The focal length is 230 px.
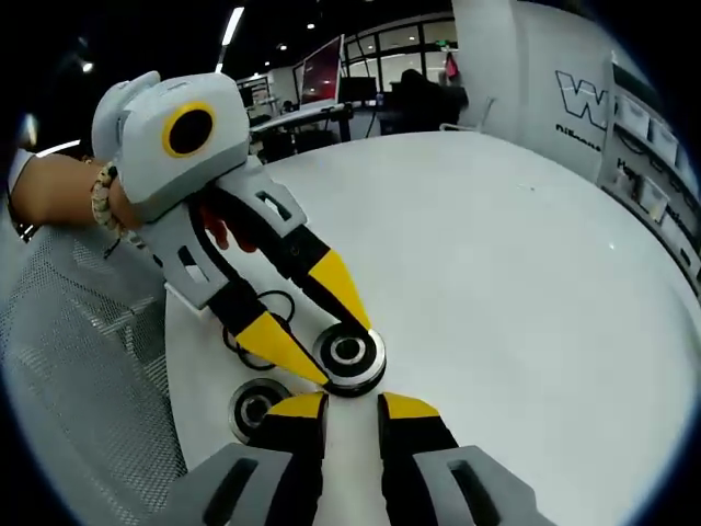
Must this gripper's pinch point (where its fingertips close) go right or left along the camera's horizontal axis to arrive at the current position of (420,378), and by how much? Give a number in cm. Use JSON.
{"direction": "right", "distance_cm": 3.6}

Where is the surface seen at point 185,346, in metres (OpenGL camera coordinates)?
(-0.143, -0.057, -0.154)

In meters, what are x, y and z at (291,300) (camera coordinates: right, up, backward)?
(-0.049, -0.017, -0.180)

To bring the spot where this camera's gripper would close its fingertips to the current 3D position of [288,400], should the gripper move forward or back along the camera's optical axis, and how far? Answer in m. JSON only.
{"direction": "back", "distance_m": 0.034}

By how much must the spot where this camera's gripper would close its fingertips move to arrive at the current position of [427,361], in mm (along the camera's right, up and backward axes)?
(43, 10, -11)

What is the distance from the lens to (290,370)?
0.103 metres

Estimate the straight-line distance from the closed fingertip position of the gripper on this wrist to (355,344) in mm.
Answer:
25

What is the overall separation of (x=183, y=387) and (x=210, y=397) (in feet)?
0.100

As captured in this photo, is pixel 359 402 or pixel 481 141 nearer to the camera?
pixel 359 402

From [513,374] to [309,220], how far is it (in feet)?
0.835

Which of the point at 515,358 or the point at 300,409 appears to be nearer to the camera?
the point at 300,409

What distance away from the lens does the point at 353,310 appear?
126mm

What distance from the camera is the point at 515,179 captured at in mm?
353

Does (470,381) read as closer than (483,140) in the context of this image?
Yes

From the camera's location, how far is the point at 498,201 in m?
0.281

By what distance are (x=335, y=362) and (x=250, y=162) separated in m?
0.130

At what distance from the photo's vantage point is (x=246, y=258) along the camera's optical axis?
0.228 meters

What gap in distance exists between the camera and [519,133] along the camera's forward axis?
110.3cm

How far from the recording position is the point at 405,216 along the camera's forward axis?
257 millimetres

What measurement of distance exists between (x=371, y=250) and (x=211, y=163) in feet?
0.517

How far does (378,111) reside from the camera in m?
1.617

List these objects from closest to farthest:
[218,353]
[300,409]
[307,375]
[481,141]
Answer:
[300,409] < [307,375] < [218,353] < [481,141]

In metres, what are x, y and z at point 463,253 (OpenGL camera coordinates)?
(0.106, 0.024, -0.205)

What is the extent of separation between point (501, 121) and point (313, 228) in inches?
74.82

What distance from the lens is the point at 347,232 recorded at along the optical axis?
24.1 centimetres

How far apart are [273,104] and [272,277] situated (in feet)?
12.670

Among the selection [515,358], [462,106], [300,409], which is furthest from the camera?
[462,106]
